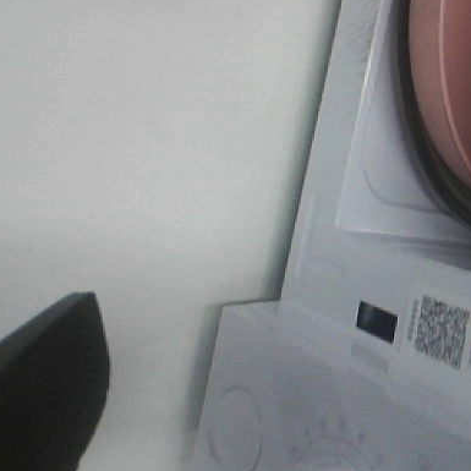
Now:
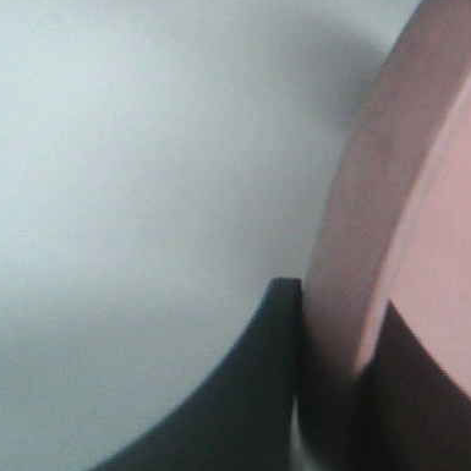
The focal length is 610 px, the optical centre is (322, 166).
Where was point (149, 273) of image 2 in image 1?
[13, 152]
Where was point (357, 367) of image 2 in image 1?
moved
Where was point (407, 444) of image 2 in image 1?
on the gripper
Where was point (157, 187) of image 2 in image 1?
[7, 75]
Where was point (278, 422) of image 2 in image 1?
on the gripper
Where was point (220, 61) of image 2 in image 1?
out of view
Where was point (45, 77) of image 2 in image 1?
out of view
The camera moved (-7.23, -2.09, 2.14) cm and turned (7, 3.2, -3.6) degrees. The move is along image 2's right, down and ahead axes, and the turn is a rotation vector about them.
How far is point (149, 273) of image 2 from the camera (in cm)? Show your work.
Match in image 1: (13, 152)
Lens distortion: small
Without the rotation = (13, 152) rotated by (-7, -3.2, 3.6) degrees = (-33, 206)
Parallax in x = -33 − 149 = -182 px
Pixels from centre = -33 − 322 = -355 px
Depth = (focal length × move right − pixels from centre × move ahead) / parallax = (610 × (-7.23) − (-355) × 2.14) / (-182) = (-4410.3 − (-759.7)) / (-182) = -3650.6 / (-182) = 20.1 cm
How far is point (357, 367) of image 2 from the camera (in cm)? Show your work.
Match in image 1: it moved, so can't triangulate
Depth by eye ≈ 8.1 cm
